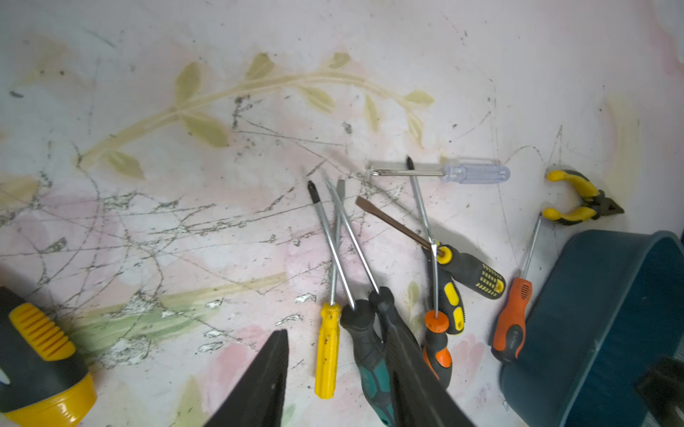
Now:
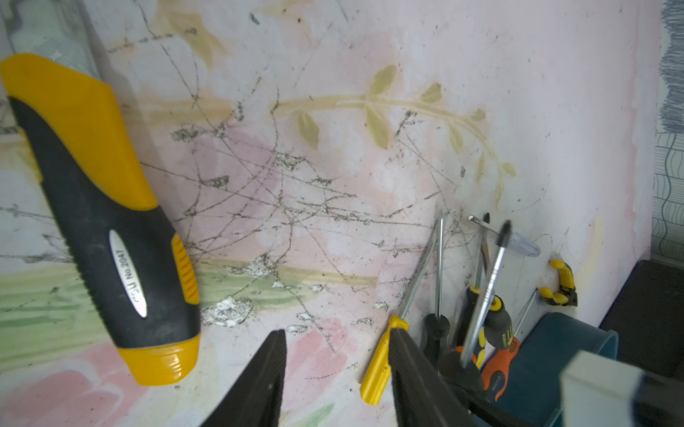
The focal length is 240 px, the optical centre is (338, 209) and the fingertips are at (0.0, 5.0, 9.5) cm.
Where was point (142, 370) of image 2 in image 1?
[38, 423]
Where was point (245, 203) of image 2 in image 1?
[93, 254]
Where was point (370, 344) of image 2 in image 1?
[311, 339]
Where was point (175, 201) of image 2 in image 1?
[25, 277]
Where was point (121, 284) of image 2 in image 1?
out of view
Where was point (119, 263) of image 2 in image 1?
out of view
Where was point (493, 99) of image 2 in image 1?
[352, 34]
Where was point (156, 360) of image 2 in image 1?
[44, 413]
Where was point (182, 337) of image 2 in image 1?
[58, 389]
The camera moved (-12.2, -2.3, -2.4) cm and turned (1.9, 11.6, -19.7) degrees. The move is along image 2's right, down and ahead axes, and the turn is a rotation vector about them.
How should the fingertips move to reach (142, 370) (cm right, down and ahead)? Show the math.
Same point in image 1: (38, 423)
Lens distortion: small
Without the rotation = (38, 423) rotated by (-1.9, -11.6, 19.7) degrees = (-244, 355)
Parallax in x = -244 - 142 = -386 px
Pixels from centre = -244 - 338 = -582 px
Depth = (focal length * move right - pixels from centre * move ahead) / parallax = (240 * (-12.2) - (-582) * (-2.4)) / (-386) = (-2928 - 1396.8) / (-386) = -4324.8 / (-386) = 11.2 cm
Right of the camera ~ -9.2 cm
Down from the camera ~ 7.1 cm
From the fingertips = (right, down, depth) - fingertips = (-9.2, 7.1, 11.2) - (0.0, 5.0, 9.5) = (-9.2, 2.1, 1.7) cm
Would the fingertips close on that exact spot? no
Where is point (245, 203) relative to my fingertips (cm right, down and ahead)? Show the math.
Same point in image 1: (93, 254)
Lens distortion: small
Without the rotation = (93, 254) rotated by (-1.9, -11.6, 19.7) degrees = (-37, 156)
Parallax in x = -37 - 245 = -282 px
Pixels from centre = -37 - 338 = -375 px
Depth = (focal length * move right - pixels from centre * move ahead) / parallax = (240 * (-12.2) - (-375) * (-2.4)) / (-282) = (-2928 - 900) / (-282) = -3828 / (-282) = 13.6 cm
Right of the camera = (x - centre x) * depth / focal length = (245 - 338) * 13.6 / 240 = -5.3 cm
Down from the camera = (y - centre y) * depth / focal length = (203 - 209) * 13.6 / 240 = -0.3 cm
From the fingertips = (right, down, depth) - fingertips = (-5.3, -0.3, 13.6) - (0.0, 5.0, 9.5) = (-5.3, -5.3, 4.1) cm
Would the fingertips close on that exact spot? no
